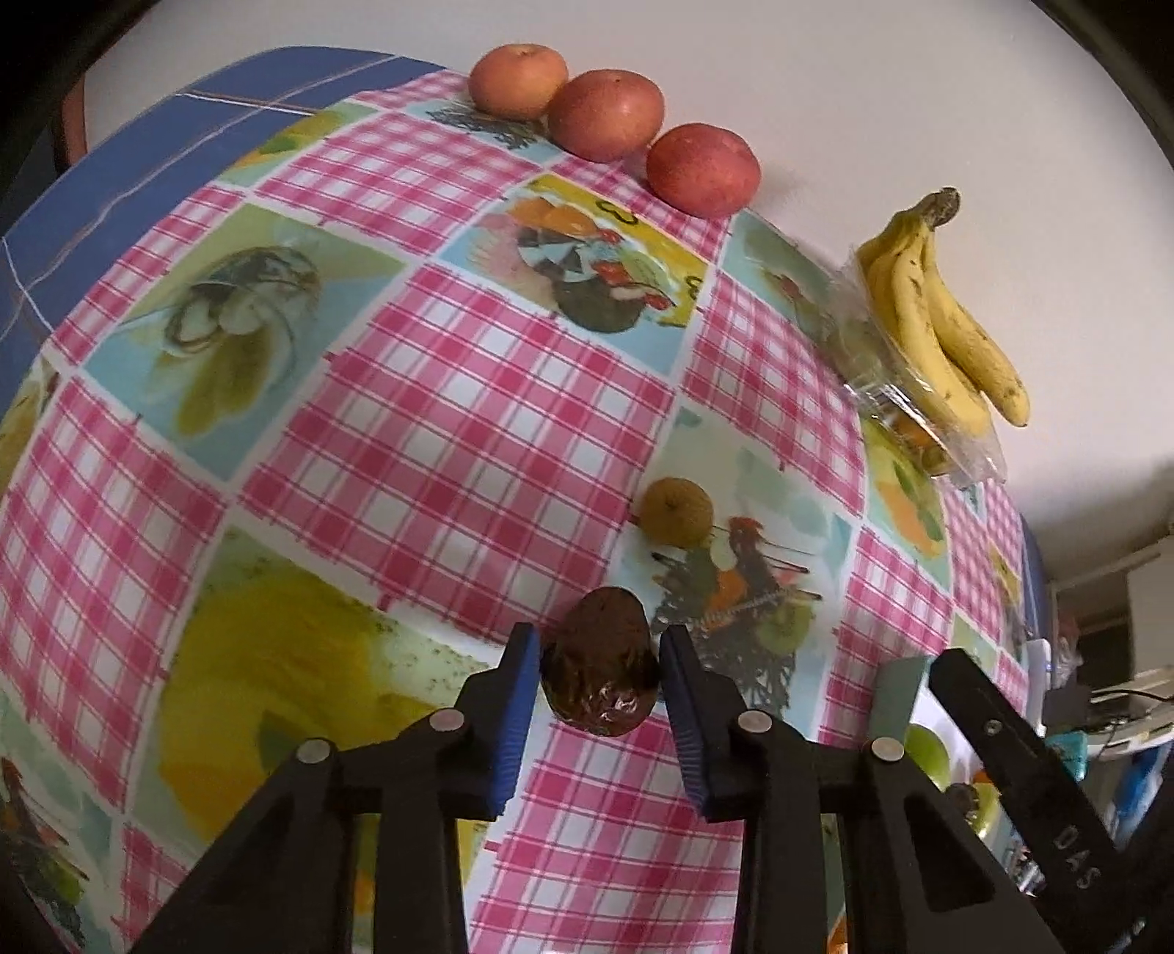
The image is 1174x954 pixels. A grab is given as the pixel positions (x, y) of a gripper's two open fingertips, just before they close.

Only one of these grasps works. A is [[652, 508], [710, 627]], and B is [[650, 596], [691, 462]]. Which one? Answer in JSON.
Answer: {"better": "B", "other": "finger_hits_object"}

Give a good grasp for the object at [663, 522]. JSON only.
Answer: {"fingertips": [[634, 460], [696, 578]]}

